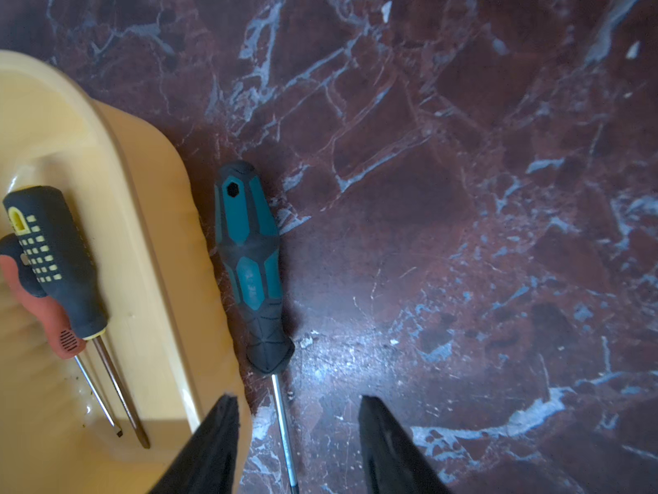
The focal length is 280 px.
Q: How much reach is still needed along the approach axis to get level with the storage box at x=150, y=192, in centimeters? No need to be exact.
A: 5 cm
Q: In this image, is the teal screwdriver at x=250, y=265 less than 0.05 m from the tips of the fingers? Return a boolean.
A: false
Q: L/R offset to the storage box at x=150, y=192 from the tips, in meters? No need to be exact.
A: 0.06 m left
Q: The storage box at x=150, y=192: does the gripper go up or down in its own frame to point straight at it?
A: up
